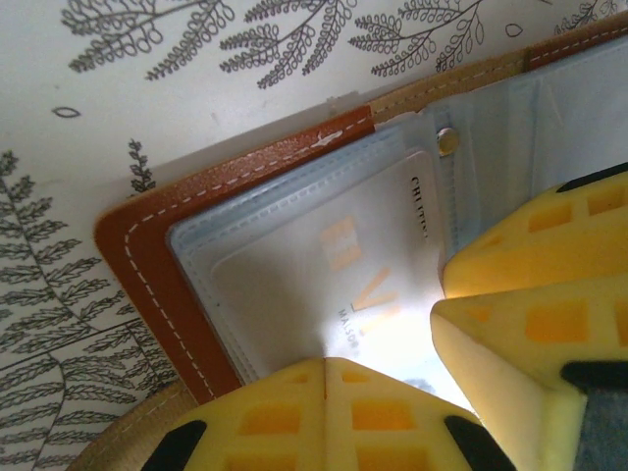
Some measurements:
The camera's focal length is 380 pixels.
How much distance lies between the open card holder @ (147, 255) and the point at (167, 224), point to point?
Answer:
0.7 cm
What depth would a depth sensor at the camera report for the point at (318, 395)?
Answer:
7.1 cm
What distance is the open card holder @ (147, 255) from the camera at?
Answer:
6.7 cm
